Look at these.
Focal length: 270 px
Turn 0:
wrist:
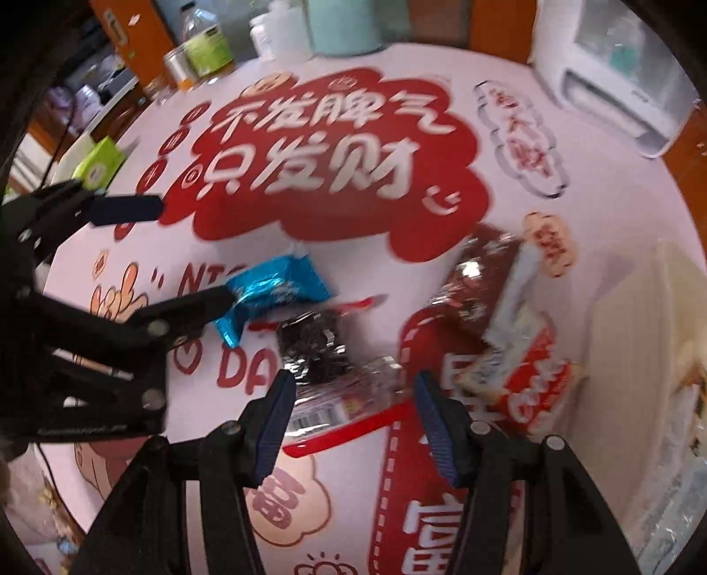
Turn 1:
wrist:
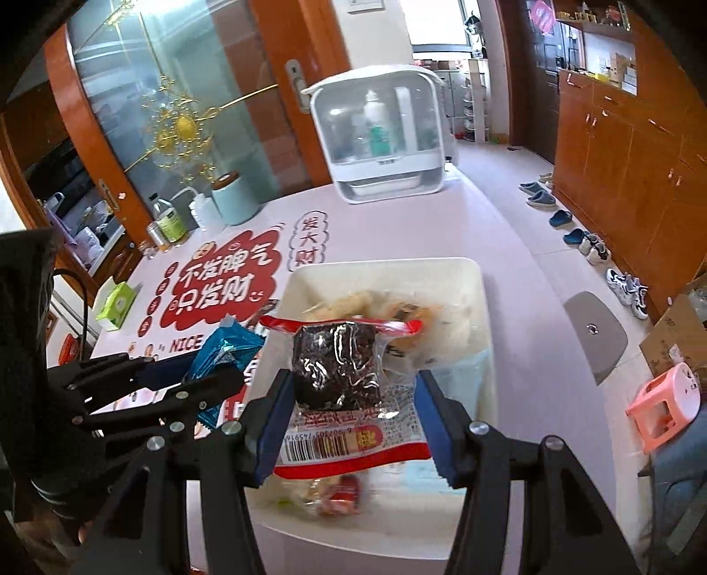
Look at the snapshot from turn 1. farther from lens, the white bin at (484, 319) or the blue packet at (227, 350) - the white bin
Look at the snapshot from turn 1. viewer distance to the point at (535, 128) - 1914 mm
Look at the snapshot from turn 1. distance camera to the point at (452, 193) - 544 mm
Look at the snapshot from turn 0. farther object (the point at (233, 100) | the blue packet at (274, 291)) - the point at (233, 100)
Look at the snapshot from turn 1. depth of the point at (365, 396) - 117 mm
